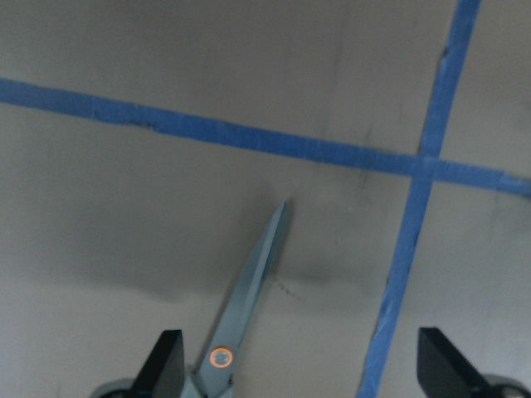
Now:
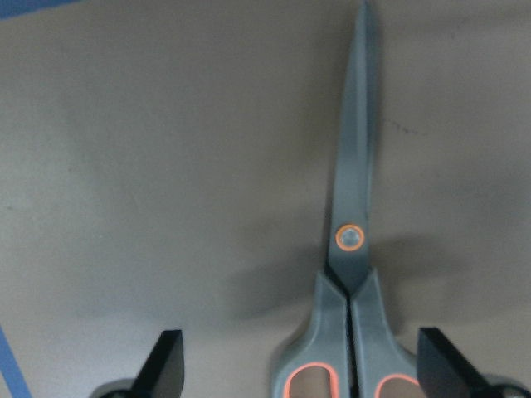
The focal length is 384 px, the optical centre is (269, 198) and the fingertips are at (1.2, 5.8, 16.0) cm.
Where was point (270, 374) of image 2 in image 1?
out of view
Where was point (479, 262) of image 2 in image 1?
out of view
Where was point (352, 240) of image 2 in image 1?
[222, 360]
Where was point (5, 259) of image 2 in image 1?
out of view
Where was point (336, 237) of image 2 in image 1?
[211, 354]
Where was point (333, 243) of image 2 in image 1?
[207, 358]
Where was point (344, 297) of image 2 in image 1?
out of view
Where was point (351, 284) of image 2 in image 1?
[211, 391]
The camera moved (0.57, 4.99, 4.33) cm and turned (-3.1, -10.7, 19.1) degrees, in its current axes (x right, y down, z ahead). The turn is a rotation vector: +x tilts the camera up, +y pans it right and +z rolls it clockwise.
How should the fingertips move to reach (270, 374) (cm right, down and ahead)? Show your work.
In image 1: out of view, so can't triangulate
Depth by eye ≈ 17.2 cm
Right of the camera = (x - centre x) * depth / focal length = (270 - 269) * 17.2 / 384 = 0.0 cm
Down from the camera = (y - centre y) * depth / focal length = (374 - 198) * 17.2 / 384 = 7.9 cm
Offset = (right, down, depth) - fingertips = (0.0, 7.9, 17.2) - (1.2, 5.8, 16.0) = (-1.2, 2.1, 1.2) cm
Would the fingertips close on that exact spot? no
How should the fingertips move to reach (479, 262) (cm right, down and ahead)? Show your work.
In image 1: out of view, so can't triangulate
Depth by eye ≈ 15.2 cm
Right of the camera = (x - centre x) * depth / focal length = (479 - 269) * 15.2 / 384 = 8.3 cm
Down from the camera = (y - centre y) * depth / focal length = (262 - 198) * 15.2 / 384 = 2.5 cm
Offset = (right, down, depth) - fingertips = (8.3, 2.5, 15.2) - (1.2, 5.8, 16.0) = (7.1, -3.3, -0.8) cm
Would the fingertips close on that exact spot? no
